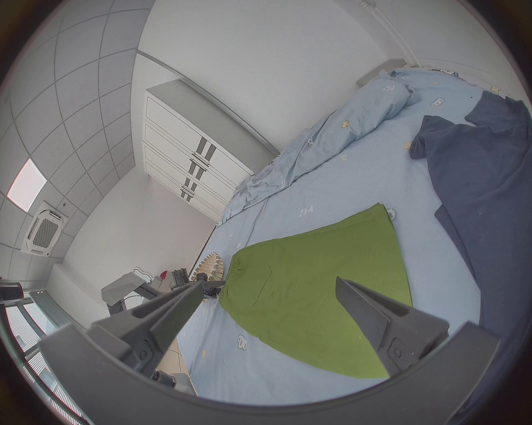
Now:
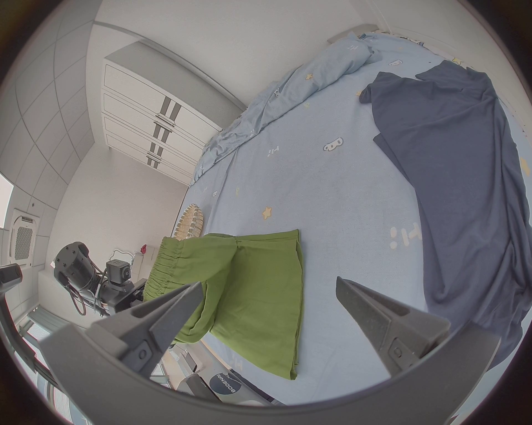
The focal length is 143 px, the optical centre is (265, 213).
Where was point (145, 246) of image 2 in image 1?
[166, 272]
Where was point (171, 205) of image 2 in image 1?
[199, 237]
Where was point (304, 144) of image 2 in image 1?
[344, 209]
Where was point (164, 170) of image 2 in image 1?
[196, 204]
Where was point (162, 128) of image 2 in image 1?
[197, 166]
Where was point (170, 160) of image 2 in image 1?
[203, 196]
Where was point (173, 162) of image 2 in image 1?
[206, 199]
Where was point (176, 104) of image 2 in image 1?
[211, 145]
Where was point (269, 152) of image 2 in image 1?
[301, 211]
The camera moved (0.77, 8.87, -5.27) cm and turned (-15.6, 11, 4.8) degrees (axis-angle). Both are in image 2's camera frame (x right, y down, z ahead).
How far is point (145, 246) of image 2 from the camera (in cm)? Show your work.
Same point in image 1: (166, 272)
Lens distortion: too large to triangulate
Estimated depth ≈ 251.9 cm
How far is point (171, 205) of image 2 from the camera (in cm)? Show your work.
Same point in image 1: (199, 237)
Lens distortion: too large to triangulate
Estimated depth ≈ 308.7 cm
